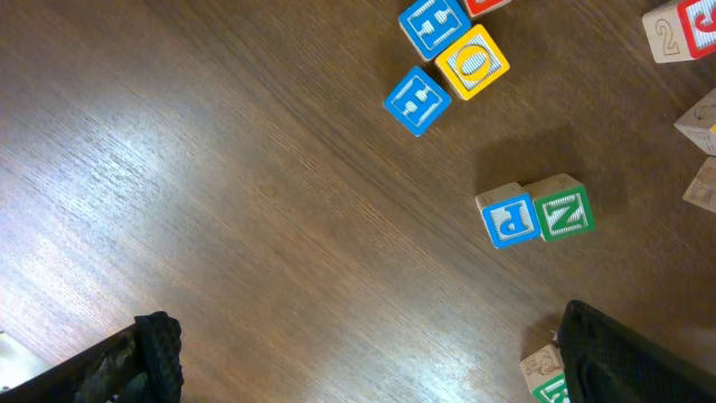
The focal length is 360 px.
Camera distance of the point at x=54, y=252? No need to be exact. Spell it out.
Thirty-four centimetres

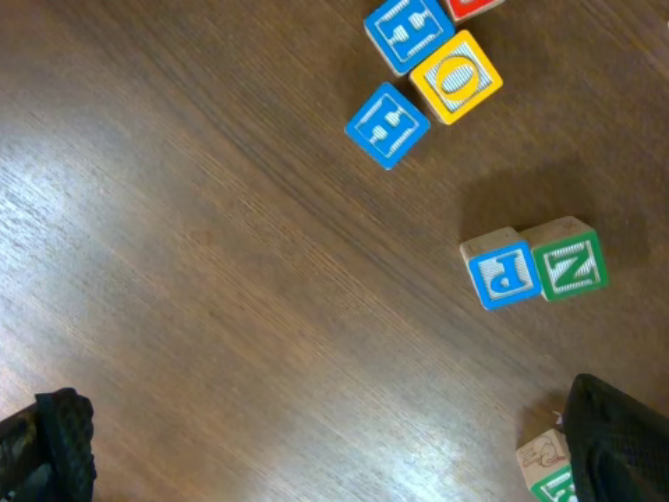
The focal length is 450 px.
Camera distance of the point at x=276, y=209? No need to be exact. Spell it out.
Twenty-seven centimetres

